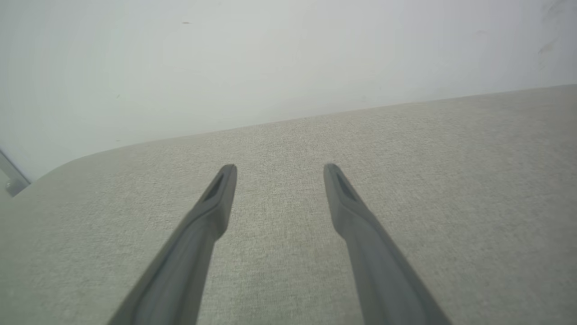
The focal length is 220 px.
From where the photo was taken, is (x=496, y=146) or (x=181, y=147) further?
(x=181, y=147)

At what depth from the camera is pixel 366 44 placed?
483mm

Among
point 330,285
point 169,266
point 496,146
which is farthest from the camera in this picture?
point 496,146

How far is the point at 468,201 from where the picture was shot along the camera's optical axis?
6.94 inches

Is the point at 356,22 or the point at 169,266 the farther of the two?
the point at 356,22

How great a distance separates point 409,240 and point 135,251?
0.215 meters

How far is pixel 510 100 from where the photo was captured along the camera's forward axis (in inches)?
13.08

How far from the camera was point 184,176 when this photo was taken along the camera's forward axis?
0.259m

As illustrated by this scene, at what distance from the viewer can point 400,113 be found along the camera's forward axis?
0.342m

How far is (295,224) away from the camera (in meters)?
0.180

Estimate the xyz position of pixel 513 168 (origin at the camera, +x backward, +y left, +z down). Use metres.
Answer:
(-0.200, -0.211, 0.014)

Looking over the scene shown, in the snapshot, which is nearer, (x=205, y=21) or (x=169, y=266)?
(x=169, y=266)

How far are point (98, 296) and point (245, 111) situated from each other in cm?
44.6

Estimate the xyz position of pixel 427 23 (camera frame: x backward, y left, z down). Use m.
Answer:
(-0.471, -0.300, -0.285)

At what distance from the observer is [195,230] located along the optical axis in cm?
7.2

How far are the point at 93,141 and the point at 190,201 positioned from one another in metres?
0.547

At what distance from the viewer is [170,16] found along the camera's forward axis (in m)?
0.430

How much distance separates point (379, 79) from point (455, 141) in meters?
0.324

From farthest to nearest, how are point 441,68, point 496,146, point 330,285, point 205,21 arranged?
point 441,68, point 205,21, point 496,146, point 330,285

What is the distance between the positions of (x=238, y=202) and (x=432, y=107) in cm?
32.8

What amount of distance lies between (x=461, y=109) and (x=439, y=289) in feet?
0.968

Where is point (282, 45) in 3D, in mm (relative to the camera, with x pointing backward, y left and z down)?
(-472, 13, -232)

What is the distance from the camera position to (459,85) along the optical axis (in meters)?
0.550
